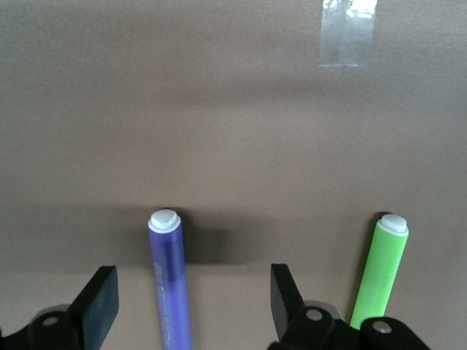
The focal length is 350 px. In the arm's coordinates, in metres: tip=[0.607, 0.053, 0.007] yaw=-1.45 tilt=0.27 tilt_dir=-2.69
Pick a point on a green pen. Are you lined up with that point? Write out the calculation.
Green pen: at (390, 231)
Going straight down, the gripper lands at: (193, 256)
Error right in the picture ≈ 0.102 m
Error up in the picture ≈ 0.012 m
Picture right, in the arm's axes = (cos(yaw), sin(yaw)) = (cos(-1.45), sin(-1.45)) = (0.121, -0.993)
Picture up, in the arm's axes = (-sin(yaw), cos(yaw)) = (0.993, 0.121)
Move = error right × picture right + error up × picture up = 0.102 × (0.121, -0.993) + 0.012 × (0.993, 0.121) = (0.024, -0.100) m
Goal = tip + move = (0.607, 0.053) + (0.024, -0.100) = (0.631, -0.047) m
Length of the move = √(0.024² + (-0.100)²) = 0.103 m
Lined up (within 0.02 m)? 0.103 ≥ 0.02, so no
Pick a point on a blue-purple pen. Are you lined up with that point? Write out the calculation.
Blue-purple pen: at (165, 228)
Going straight down, the gripper lands at: (193, 256)
Error right in the picture ≈ -0.013 m
Error up in the picture ≈ 0.023 m
Picture right, in the arm's axes = (cos(yaw), sin(yaw)) = (cos(-1.45), sin(-1.45)) = (0.121, -0.993)
Picture up, in the arm's axes = (-sin(yaw), cos(yaw)) = (0.993, 0.121)
Move = error right × picture right + error up × picture up = -0.013 × (0.121, -0.993) + 0.023 × (0.993, 0.121) = (0.021, 0.016) m
Goal = tip + move = (0.607, 0.053) + (0.021, 0.016) = (0.628, 0.069) m
Length of the move = √(0.021² + 0.016²) = 0.026 m
Lined up (within 0.02 m)? 0.026 ≥ 0.02, so no
